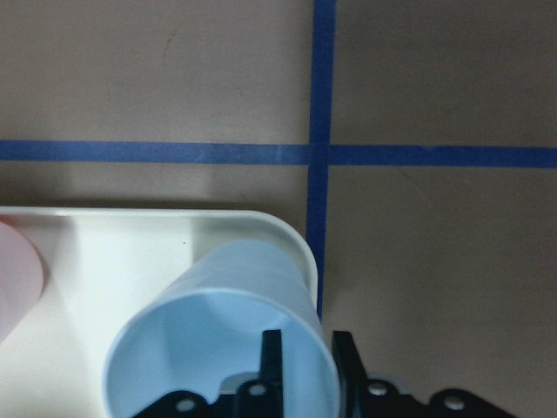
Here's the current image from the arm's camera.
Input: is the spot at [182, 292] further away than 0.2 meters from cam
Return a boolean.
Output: False
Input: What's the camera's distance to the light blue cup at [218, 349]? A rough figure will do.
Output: Approximately 0.19 meters.
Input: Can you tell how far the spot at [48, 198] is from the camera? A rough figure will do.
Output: Roughly 0.20 meters from the viewpoint.
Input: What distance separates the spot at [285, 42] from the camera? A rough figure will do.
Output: Roughly 0.18 meters.
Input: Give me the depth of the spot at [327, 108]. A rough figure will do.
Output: That's 0.19 meters.
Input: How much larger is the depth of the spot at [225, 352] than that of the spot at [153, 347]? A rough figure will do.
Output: Roughly 0.03 meters farther from the camera.
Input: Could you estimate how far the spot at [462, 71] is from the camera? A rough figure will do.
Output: 0.19 meters from the camera.
